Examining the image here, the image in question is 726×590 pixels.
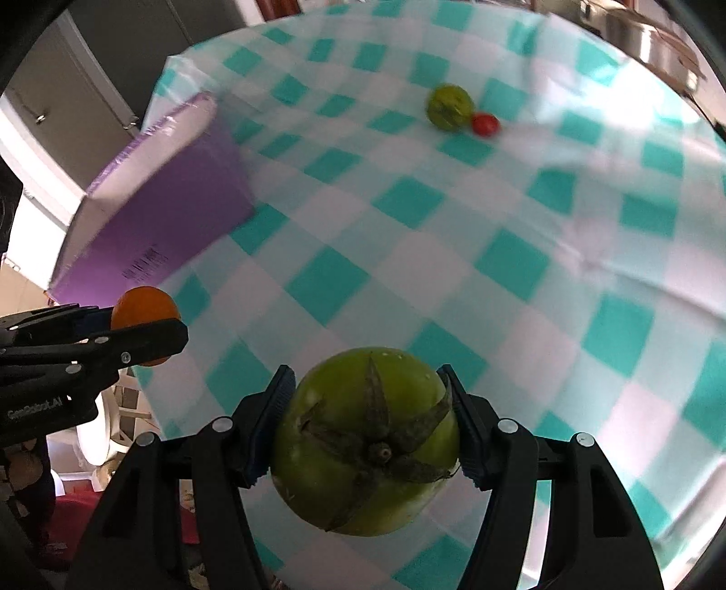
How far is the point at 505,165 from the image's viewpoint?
0.857 ft

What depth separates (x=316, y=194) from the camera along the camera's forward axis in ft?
0.949

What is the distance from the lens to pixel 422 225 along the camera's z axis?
0.811ft

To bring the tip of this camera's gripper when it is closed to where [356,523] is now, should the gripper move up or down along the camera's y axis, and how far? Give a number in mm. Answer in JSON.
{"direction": "down", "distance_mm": 26}

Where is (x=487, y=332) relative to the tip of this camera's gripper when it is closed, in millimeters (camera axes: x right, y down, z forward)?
(91, -14, 69)

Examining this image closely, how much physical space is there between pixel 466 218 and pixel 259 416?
23.7 centimetres

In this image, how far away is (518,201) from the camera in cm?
23.9

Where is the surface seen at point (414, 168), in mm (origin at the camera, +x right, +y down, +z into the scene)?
(54, -147, 281)

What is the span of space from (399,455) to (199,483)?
53mm

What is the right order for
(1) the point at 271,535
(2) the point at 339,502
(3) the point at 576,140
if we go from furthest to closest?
(3) the point at 576,140, (1) the point at 271,535, (2) the point at 339,502

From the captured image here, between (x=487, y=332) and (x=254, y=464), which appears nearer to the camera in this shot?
(x=254, y=464)

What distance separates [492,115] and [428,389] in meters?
0.352

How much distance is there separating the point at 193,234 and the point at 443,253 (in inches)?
10.31

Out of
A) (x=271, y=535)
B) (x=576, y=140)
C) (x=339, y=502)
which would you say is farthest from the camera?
(x=576, y=140)

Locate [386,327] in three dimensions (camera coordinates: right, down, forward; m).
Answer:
(0.017, 0.019, 0.215)

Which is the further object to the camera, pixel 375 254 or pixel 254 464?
pixel 375 254

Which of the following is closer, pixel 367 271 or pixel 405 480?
pixel 405 480

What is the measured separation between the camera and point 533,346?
18.6cm

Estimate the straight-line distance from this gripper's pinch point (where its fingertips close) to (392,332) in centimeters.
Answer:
8.7

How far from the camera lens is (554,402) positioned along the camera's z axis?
165 millimetres

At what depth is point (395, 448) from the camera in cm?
6.7

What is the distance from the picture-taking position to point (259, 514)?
169mm

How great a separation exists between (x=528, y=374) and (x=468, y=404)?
129 millimetres

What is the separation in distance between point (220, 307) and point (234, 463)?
0.224 meters

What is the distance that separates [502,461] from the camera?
6.2cm

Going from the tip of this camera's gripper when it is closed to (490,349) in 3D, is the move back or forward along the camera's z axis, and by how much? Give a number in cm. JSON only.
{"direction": "forward", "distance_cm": 6.3}

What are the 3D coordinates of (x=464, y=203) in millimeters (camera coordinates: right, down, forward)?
(97, -97, 250)
